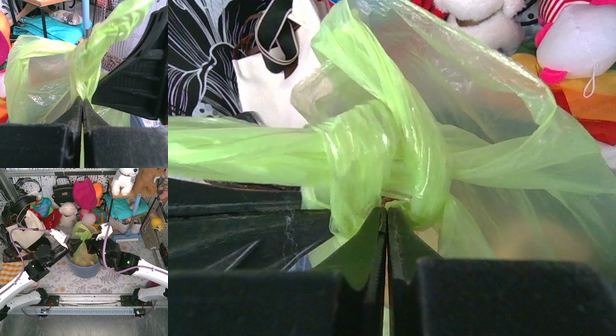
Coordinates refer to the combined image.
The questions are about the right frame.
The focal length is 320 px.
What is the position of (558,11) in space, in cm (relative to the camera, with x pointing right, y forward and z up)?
(27.1, 52.8, 25.5)

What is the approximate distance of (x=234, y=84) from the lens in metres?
0.714

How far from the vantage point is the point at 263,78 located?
26.43 inches

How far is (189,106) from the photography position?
643 millimetres

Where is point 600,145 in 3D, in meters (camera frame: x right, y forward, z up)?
(0.289, 0.447, 0.032)

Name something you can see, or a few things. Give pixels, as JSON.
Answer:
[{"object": "knot", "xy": [378, 158]}]

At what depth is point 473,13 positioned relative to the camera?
1.770 feet

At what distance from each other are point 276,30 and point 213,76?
0.585 feet

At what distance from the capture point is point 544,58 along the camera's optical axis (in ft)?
1.707

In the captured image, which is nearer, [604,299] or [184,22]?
[604,299]

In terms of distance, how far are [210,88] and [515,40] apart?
2.037ft

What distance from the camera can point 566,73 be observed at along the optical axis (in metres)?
0.497

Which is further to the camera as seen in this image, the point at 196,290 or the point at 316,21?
the point at 316,21

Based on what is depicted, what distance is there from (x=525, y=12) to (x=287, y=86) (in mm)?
505

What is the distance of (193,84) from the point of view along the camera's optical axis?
2.104 ft

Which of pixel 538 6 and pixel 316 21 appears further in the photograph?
pixel 538 6

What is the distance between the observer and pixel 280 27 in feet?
2.022

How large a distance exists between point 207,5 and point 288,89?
227mm
